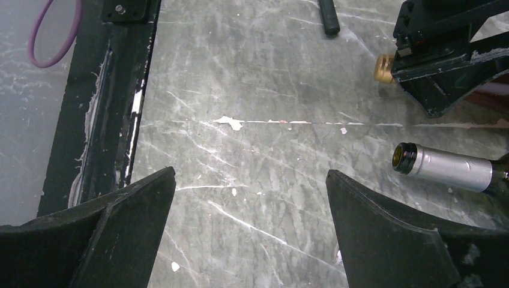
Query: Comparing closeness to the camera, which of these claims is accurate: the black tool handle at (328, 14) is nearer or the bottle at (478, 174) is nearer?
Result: the bottle is nearer
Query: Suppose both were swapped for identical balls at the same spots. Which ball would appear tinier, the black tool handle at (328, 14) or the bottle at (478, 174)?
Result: the black tool handle
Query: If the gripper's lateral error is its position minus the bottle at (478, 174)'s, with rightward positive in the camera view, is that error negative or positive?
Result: negative
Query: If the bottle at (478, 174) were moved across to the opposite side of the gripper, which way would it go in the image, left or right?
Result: left
